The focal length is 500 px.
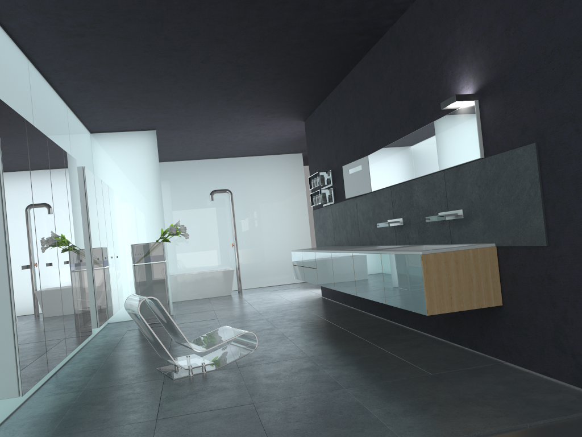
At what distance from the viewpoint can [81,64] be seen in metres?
6.43

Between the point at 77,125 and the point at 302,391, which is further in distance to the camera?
the point at 77,125

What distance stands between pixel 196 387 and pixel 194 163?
33.3ft

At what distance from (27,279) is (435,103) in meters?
4.25

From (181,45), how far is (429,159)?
329cm

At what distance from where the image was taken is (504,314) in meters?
4.51

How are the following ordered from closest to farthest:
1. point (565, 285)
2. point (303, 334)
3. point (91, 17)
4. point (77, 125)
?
point (565, 285) < point (91, 17) < point (303, 334) < point (77, 125)

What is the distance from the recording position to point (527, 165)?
4.01 m

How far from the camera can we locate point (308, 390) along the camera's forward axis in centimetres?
431

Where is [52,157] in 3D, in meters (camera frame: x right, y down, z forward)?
(-2.46, -0.74, 5.19)

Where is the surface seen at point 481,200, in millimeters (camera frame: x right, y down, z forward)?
(1764, -273, 4662)

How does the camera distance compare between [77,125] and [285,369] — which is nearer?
[285,369]

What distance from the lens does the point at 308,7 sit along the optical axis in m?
5.47

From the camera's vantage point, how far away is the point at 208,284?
13.0 metres

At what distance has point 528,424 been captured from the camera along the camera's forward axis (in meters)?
3.19

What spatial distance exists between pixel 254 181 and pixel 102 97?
695 centimetres

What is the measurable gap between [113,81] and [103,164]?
3174 mm

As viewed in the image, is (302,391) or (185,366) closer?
(302,391)

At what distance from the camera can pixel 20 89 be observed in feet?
18.7

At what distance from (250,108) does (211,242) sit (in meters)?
5.64

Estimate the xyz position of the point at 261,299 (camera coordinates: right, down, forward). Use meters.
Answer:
(-0.67, 1.59, 11.54)

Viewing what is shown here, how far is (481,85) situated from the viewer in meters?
4.53

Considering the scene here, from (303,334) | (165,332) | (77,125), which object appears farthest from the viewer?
(77,125)
